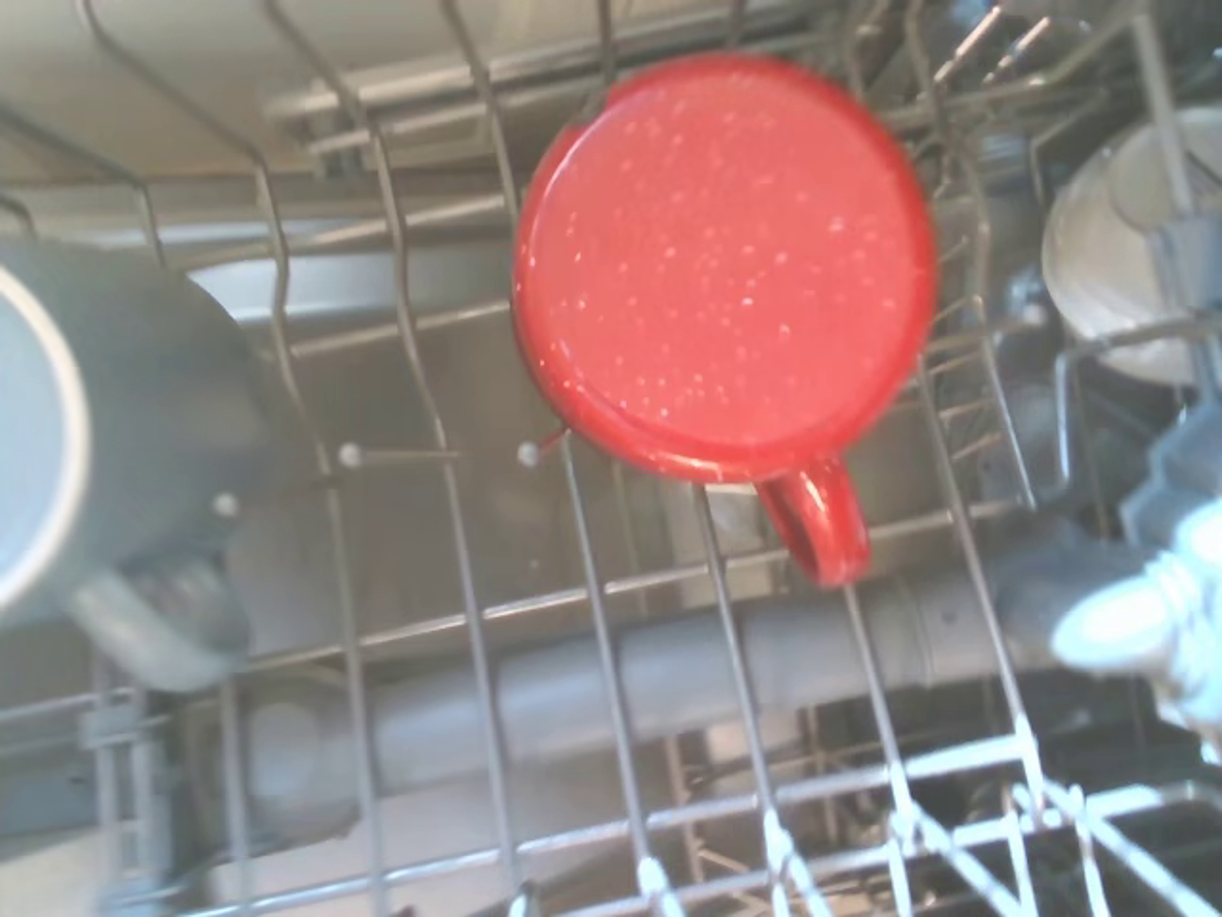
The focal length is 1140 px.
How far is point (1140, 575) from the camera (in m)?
0.247
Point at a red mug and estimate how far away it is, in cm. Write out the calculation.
Pixel: (726, 249)
Edges: (671, 476), (780, 62)
Size in pixels = sqrt((780 - 671)^2 + (476 - 62)^2) = 428 px
Actual size ≈ 8.1 cm
Distance = focal length * actual size / size in pixels = 1140 * 8.1 / 428 = 21.6 cm
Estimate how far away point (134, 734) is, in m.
0.298
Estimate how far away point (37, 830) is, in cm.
31.8
